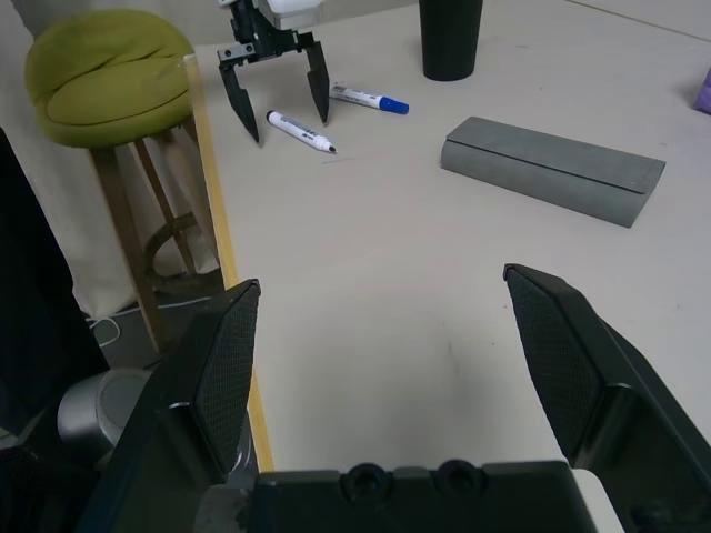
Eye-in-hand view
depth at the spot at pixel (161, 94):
79.4 cm
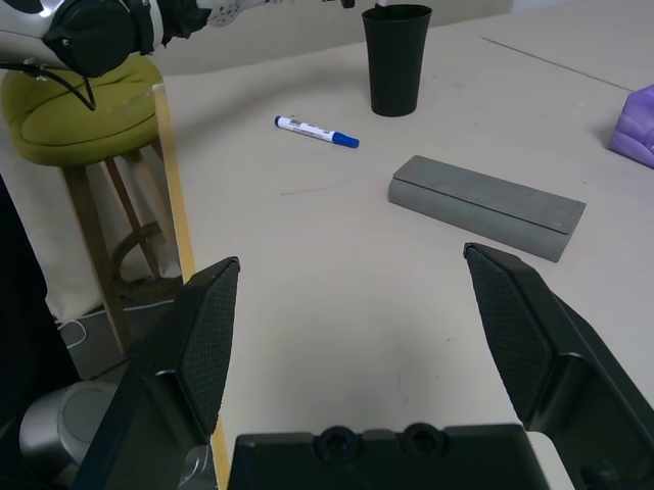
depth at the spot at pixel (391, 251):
34.1 cm
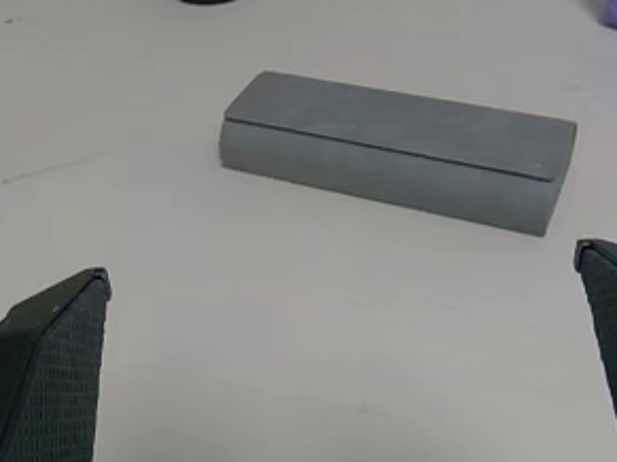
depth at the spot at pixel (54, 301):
11.1 cm
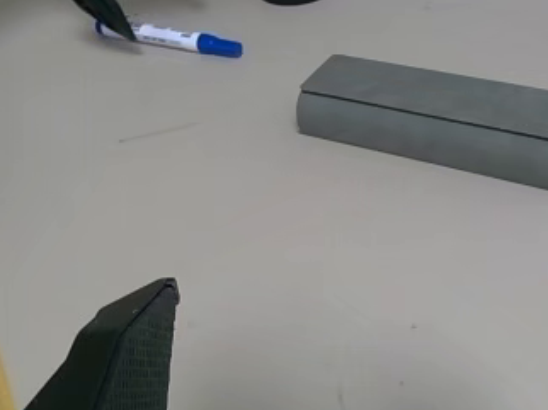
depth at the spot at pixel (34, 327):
30.0 cm
